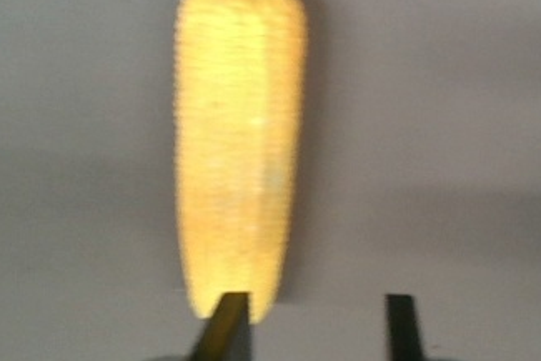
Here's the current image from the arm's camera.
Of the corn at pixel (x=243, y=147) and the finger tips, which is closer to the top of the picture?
The corn at pixel (x=243, y=147)
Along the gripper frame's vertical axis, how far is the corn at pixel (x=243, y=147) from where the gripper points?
1.1 inches up
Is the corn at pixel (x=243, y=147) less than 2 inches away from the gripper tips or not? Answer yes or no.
No
